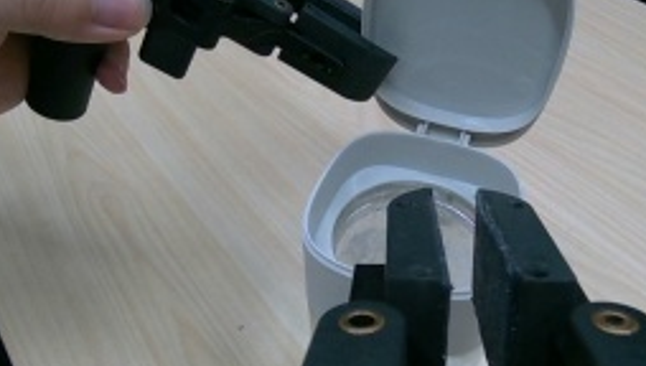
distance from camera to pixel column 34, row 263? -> The camera is 31.4 cm from pixel column 34, row 263.
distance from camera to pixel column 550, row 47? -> The camera is 19.6 cm from pixel column 550, row 47.
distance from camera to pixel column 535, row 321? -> The camera is 7.2 cm from pixel column 535, row 321.
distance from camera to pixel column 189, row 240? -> The camera is 32.1 cm from pixel column 189, row 240.
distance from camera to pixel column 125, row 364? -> The camera is 26.8 cm from pixel column 125, row 364.
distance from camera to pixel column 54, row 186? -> The camera is 35.4 cm from pixel column 54, row 186.
